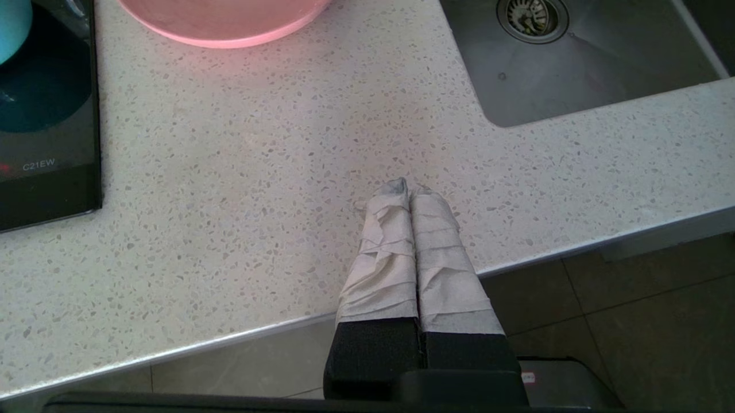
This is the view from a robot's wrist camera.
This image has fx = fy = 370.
the spot at (275,52) depth (from camera): 29.1 cm
the spot at (80,212) distance from viewpoint: 24.6 cm
distance camera to the spot at (178,77): 28.2 cm
depth to the spot at (633,362): 103.0 cm
